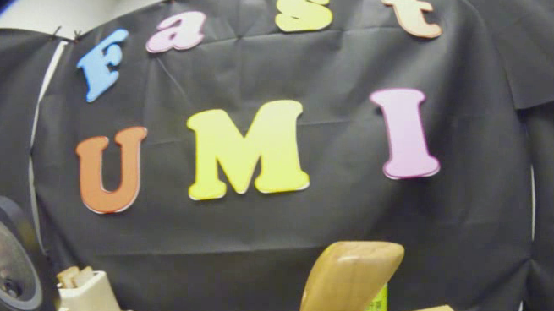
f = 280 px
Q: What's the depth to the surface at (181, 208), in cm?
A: 77.3 centimetres
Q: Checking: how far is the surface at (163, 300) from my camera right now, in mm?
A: 705 millimetres
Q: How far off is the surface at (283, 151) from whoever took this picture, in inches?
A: 30.7 inches
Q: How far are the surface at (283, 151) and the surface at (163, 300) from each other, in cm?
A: 66.1 centimetres
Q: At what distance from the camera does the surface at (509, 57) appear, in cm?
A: 62.5 centimetres
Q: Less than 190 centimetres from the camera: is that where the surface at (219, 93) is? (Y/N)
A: Y
